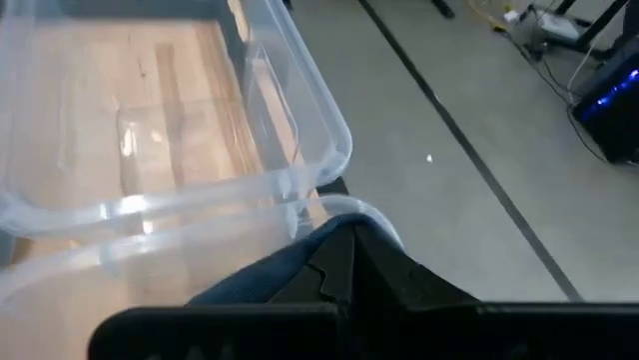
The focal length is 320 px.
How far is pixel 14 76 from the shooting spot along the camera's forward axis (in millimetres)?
357

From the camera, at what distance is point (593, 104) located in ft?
6.714

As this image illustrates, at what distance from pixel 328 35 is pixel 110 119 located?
1.945 meters

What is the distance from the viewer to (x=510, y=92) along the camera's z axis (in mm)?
2156

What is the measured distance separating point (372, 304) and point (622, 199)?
2.335 meters

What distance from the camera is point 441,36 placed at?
7.903 ft

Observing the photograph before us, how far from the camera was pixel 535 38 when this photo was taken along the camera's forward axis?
8.515 ft

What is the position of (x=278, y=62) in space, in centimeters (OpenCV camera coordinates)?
(-4.3, -10.5, 29.0)

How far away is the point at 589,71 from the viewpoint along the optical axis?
250.4 centimetres

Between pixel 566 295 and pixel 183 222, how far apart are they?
1653 mm

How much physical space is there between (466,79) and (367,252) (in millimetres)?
2349

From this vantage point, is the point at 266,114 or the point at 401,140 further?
the point at 401,140

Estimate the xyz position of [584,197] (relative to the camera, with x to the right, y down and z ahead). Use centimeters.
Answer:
(137.4, 9.3, 170.3)

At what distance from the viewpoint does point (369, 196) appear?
141.1cm

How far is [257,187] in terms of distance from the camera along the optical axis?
174 millimetres

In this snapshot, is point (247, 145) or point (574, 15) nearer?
point (247, 145)

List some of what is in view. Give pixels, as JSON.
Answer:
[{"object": "dark hat", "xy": [250, 280]}]
